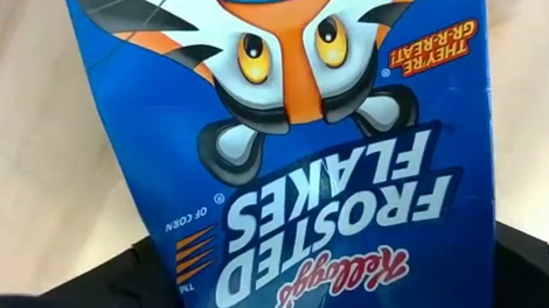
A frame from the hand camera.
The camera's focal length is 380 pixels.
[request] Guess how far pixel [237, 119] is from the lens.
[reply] 7.5 centimetres.
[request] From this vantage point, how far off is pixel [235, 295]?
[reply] 7.8 centimetres.
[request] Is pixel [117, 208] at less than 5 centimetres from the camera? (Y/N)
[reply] N.
